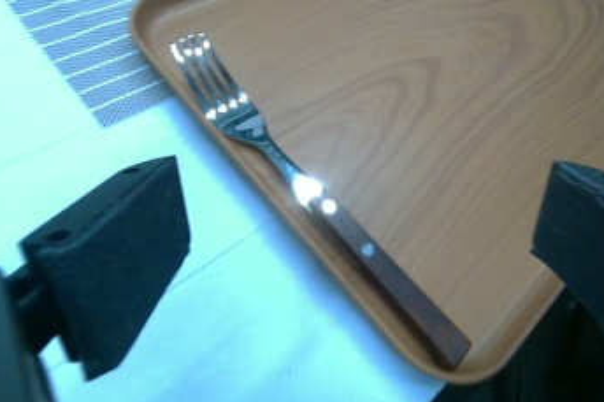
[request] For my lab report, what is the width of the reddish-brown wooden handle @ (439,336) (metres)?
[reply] 0.014 m
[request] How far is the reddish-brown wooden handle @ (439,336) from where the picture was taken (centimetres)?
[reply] 17.0 cm
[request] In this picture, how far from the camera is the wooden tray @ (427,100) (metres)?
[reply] 0.233 m
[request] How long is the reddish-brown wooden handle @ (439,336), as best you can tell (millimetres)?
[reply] 98 mm
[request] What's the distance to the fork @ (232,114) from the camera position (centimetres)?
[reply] 19.8 cm
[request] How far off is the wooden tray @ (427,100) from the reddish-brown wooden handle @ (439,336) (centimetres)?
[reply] 13.9 cm
